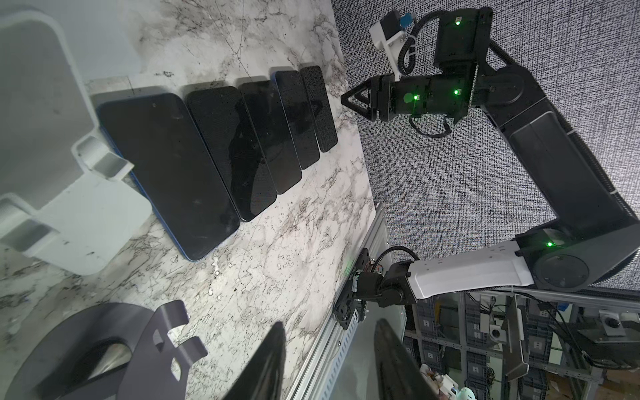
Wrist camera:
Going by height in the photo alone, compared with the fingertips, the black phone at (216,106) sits higher.
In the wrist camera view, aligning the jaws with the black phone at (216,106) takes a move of 12.4 cm to the left and 6.9 cm up.
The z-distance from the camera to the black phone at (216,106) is 25.2 cm.
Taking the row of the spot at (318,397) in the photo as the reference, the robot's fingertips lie above it.
